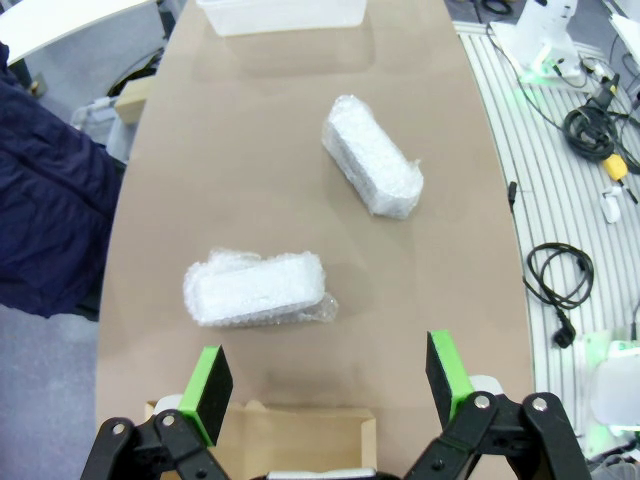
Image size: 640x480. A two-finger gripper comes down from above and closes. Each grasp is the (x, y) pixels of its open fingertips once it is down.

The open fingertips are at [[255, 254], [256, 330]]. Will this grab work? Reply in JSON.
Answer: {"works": true}

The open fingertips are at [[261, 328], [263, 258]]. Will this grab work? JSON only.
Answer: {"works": true}

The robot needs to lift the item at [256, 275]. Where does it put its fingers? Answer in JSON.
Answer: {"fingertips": [[252, 253], [262, 327]]}

